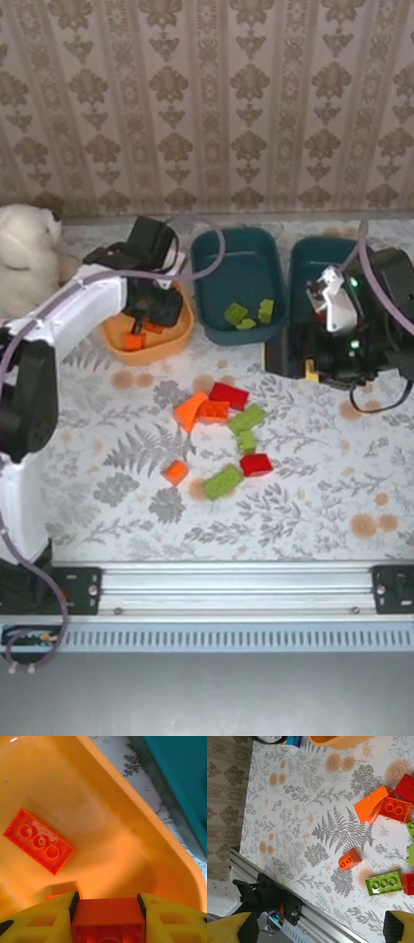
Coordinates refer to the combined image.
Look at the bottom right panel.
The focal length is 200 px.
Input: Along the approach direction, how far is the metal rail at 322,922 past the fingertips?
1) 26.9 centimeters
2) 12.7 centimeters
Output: 1
